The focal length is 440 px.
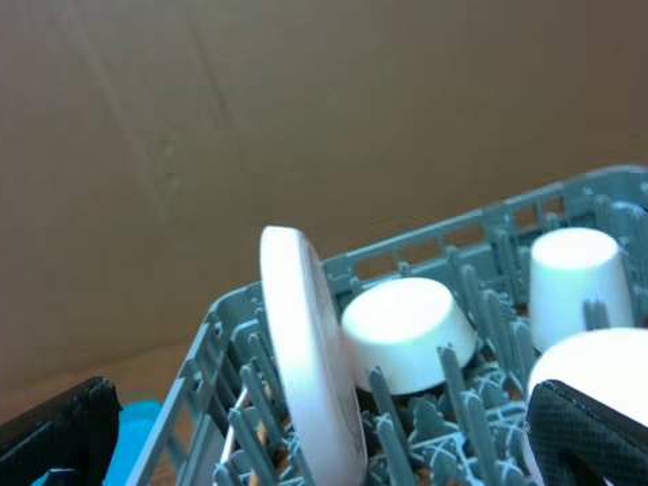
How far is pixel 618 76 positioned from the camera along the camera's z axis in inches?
20.59

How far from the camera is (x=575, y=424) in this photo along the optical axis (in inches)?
3.10

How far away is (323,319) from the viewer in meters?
0.27

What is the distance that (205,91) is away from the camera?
1.858ft

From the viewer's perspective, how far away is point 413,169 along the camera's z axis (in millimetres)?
580

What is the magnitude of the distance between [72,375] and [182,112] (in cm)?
47.7

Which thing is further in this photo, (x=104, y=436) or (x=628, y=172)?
(x=628, y=172)

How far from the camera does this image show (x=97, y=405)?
0.286 ft

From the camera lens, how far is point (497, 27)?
1.692ft

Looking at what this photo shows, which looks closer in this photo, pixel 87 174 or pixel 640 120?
pixel 640 120

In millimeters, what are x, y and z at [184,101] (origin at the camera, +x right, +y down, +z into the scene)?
(-183, -185, 572)

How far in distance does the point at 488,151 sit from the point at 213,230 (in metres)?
0.39

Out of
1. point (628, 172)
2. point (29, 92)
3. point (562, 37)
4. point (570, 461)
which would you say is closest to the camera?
point (570, 461)

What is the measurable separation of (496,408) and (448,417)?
37 millimetres

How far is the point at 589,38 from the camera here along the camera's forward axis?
513mm

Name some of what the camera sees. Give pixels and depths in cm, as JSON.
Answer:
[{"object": "brown cardboard wall", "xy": [232, 122], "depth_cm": 57.7}]

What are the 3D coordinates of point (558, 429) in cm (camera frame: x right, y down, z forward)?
(4.5, 3.6, 8.4)
